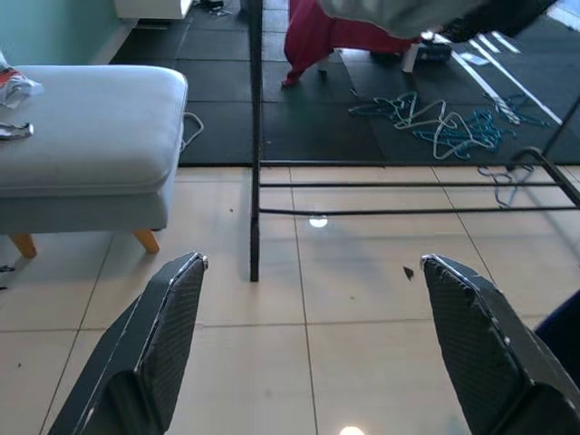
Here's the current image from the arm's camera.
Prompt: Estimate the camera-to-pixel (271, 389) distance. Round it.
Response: 0.78 m

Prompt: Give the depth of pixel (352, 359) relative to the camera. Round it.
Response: 0.84 m

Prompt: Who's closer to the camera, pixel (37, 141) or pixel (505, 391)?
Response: Pixel (505, 391)

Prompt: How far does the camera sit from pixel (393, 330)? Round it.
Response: 0.90 m

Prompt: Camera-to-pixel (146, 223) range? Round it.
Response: 0.88 m

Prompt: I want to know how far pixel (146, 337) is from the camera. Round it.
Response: 0.07 m

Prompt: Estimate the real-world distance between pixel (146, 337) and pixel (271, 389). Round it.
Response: 0.79 m

